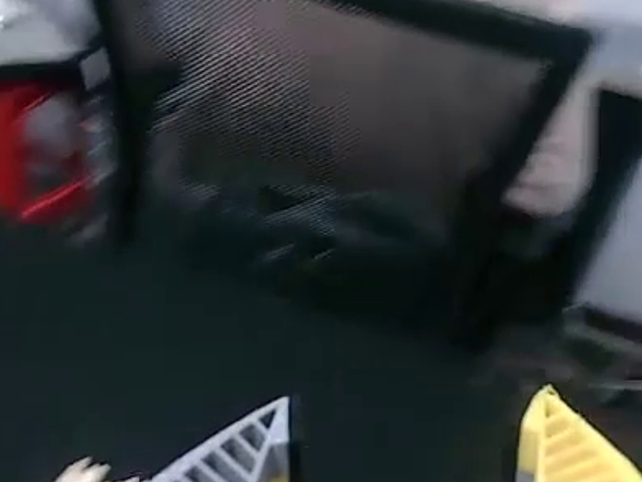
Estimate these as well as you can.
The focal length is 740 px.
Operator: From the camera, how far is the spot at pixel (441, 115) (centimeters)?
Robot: 66.1 centimeters
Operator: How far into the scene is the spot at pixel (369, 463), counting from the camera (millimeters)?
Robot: 426 millimeters
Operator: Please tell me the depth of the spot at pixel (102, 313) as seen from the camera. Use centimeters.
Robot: 47.8 centimeters
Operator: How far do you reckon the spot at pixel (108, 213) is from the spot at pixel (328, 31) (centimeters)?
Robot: 33.8 centimeters
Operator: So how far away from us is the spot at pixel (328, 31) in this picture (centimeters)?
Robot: 63.2 centimeters
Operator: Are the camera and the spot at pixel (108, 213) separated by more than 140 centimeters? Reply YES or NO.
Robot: NO
